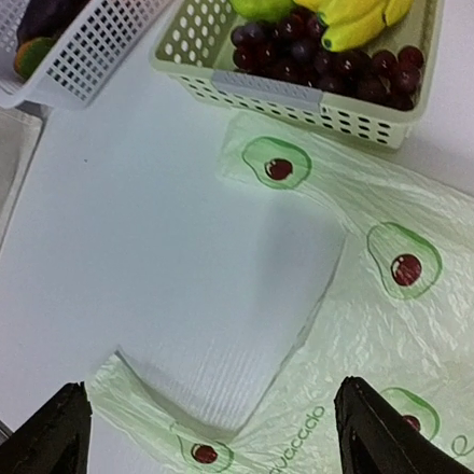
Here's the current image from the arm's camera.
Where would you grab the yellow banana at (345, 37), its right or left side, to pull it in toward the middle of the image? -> Left.
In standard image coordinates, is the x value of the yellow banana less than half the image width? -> No.
